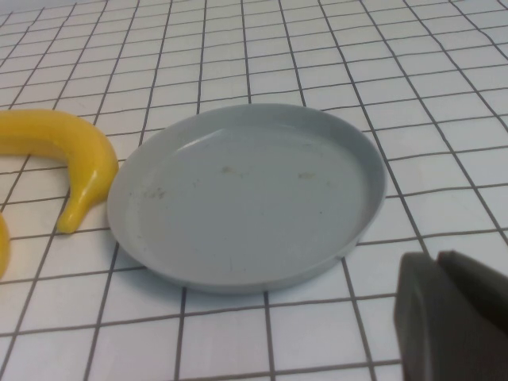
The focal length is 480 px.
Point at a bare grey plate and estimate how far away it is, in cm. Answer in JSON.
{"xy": [244, 198], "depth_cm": 34.0}
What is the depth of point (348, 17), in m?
0.553
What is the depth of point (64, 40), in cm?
59.5
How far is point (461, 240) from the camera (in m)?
0.292
